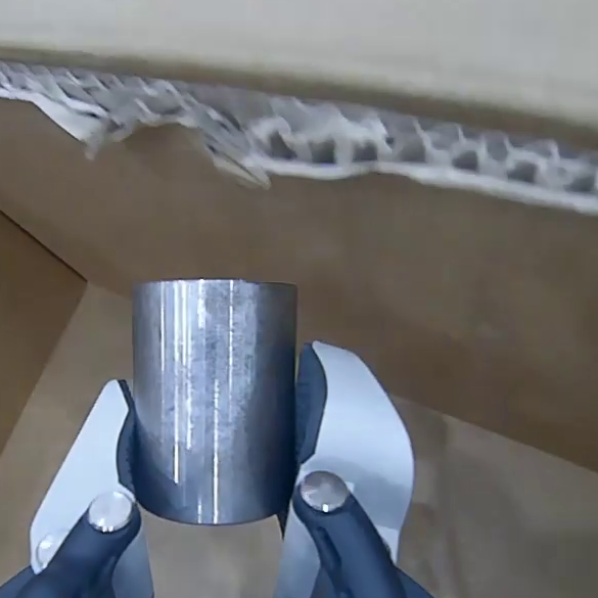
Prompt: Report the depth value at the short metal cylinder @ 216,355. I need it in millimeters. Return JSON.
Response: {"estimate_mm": 101}

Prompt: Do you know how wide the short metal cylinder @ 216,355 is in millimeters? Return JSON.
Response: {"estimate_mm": 36}

